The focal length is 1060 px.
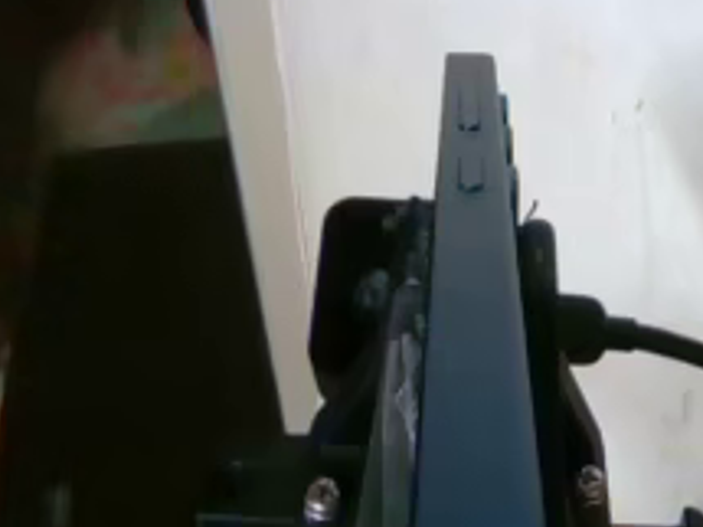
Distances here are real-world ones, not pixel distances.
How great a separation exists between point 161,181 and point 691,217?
1243 mm

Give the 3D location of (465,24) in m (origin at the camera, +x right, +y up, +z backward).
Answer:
(0.042, 0.085, -0.381)

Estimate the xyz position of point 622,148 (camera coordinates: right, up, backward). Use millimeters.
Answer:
(111, 46, -422)

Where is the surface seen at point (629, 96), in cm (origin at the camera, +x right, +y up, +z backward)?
(10.8, 6.5, -40.3)

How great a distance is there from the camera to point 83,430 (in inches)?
61.83

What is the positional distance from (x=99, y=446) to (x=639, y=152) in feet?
4.18

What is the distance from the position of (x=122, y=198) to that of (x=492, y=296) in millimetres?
1545

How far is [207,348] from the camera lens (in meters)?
1.58

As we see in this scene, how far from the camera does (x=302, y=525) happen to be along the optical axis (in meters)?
0.18

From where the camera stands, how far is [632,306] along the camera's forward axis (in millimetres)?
495

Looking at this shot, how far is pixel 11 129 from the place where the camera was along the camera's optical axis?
1.76 meters

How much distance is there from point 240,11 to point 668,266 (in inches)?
8.86

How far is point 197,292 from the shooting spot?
1.59 metres

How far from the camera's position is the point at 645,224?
0.45 metres

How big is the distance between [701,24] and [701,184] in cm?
8.2

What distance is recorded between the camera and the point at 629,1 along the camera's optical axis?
37.2 centimetres

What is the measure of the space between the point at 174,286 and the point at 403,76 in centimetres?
123.3

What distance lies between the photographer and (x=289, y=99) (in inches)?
15.93
